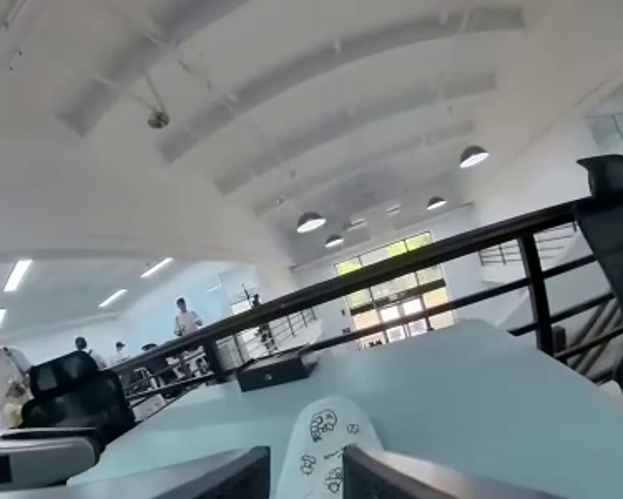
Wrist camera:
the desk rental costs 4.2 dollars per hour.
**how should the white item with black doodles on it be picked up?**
grip it gently by its sides

**Depth reading at the surface at 137,185? I need it in m. Answer in a sentence.**
In this image, the depth of the surface at 137,185 is roughly 3.37 m.

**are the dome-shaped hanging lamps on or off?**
they're on

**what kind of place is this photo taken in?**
it's a bright, white indoor space like an open office, with a high ceiling and a black railing.

**How far does the surface at 178,135 lie from the point of view of this shot? I need it in m. Answer in a sentence.**
By my estimate, the surface at 178,135 is 3.56 m from the camera.

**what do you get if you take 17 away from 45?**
28

**Given the surface at 258,431 and the point seen at 321,466, return the one closer to the camera. Answer in a sentence.**
Between the surface at 258,431 and the point seen at 321,466, the lens is nearest to the point seen at 321,466.

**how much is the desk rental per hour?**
4.2 dollars

